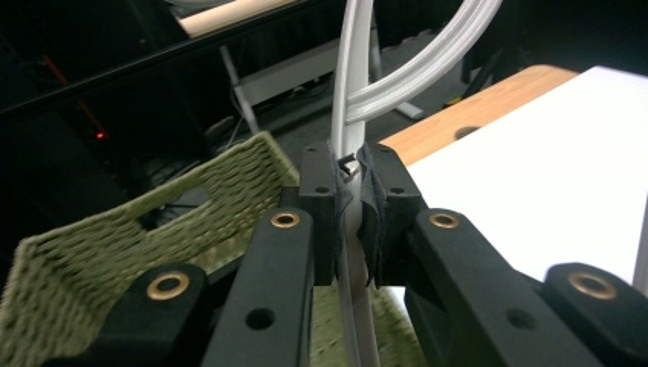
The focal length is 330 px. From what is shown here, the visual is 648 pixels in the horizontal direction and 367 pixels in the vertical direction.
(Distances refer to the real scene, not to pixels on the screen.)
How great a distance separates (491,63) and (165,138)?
1.556 metres

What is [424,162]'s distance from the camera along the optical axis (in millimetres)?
458

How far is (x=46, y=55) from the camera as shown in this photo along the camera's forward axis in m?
1.515

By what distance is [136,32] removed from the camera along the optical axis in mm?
1260

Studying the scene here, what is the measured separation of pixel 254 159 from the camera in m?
0.378

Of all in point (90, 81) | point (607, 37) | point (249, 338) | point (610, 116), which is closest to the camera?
point (249, 338)

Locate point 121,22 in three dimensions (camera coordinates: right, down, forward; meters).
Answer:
(-0.776, -0.619, 1.259)

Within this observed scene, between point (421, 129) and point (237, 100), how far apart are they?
1259 millimetres

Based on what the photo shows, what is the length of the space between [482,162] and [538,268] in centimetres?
16.2

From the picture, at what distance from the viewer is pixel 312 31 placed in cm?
171.9

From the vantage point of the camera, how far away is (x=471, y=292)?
2.23 inches

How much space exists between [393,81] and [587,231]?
1.128 feet

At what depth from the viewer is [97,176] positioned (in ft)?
4.301

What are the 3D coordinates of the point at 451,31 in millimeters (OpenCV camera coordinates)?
(39, -47, 101)

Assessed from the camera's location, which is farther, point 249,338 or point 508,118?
point 508,118

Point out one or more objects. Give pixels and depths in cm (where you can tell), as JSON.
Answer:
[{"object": "basket", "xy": [115, 246], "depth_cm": 35.6}, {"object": "grey hanger bar", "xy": [352, 115]}]

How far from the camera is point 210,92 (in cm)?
175.5

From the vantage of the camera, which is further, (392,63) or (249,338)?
(392,63)
